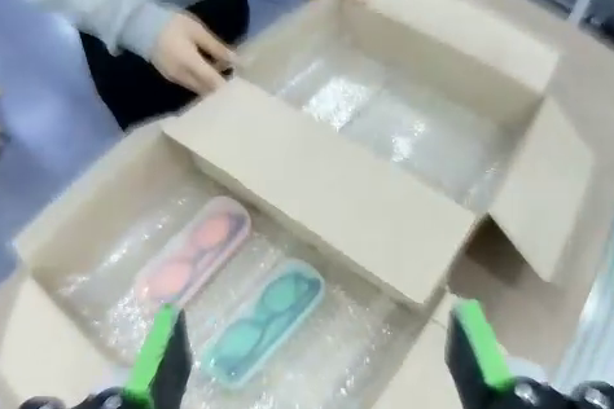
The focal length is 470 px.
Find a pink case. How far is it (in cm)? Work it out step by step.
Location: (192, 249)
Endpoints: (147, 301), (243, 206)
Size in the image = √((243 - 147)² + (301 - 206)²) = 135 px
True size ≈ 16.9 cm
Depth = focal length × true size / size in the image = 470 × 16.9 / 135 = 58.8 cm
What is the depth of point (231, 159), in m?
0.572
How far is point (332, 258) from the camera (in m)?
0.555
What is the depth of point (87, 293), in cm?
52.1
